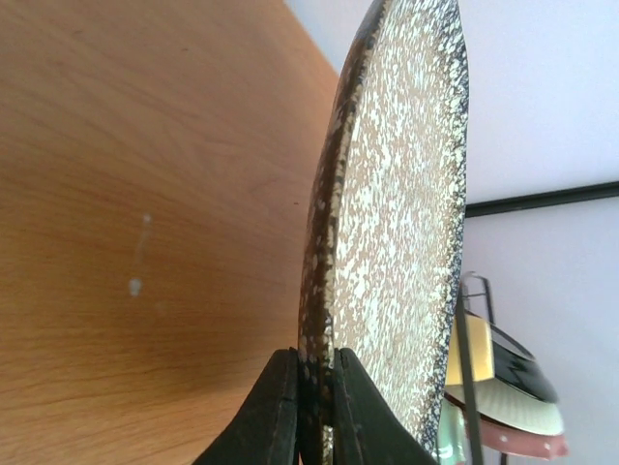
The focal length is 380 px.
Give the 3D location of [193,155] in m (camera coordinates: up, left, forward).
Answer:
(0.047, 0.067, 0.226)

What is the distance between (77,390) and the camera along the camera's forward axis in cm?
14.9

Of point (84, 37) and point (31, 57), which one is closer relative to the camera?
point (31, 57)

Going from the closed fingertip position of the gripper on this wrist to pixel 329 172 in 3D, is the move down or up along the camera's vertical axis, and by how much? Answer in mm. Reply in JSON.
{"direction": "up", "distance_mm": 48}

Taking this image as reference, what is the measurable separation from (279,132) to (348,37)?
0.177 meters

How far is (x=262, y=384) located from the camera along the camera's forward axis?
73 millimetres

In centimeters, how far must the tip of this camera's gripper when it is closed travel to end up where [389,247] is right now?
7.3

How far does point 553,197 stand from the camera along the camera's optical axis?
894mm

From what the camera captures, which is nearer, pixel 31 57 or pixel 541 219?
pixel 31 57

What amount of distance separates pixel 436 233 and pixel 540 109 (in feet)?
1.569

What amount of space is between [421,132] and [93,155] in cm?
14.7

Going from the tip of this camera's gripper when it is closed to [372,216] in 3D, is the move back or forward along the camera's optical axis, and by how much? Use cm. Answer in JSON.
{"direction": "forward", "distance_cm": 3.9}

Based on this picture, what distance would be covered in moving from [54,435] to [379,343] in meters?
0.128

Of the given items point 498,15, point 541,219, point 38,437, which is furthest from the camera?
point 541,219

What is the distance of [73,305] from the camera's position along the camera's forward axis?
0.500 feet

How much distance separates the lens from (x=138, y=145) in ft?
0.627

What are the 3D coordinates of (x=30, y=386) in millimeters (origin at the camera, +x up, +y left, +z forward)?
(-55, 99, 135)

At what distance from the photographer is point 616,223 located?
0.849m

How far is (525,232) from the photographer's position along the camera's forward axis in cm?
93.4

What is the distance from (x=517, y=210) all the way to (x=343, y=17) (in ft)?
2.459

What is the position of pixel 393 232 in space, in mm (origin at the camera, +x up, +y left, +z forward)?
(1, -35, 155)

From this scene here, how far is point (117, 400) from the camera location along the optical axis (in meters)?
0.162

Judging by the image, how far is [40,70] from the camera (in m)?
0.153

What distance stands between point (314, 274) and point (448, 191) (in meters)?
0.159

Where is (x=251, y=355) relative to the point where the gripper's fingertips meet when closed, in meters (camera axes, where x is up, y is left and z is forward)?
(-0.045, 0.037, 0.152)

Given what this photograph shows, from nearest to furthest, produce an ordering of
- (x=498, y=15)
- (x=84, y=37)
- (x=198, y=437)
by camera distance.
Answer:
(x=84, y=37)
(x=198, y=437)
(x=498, y=15)

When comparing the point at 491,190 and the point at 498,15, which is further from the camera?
the point at 491,190
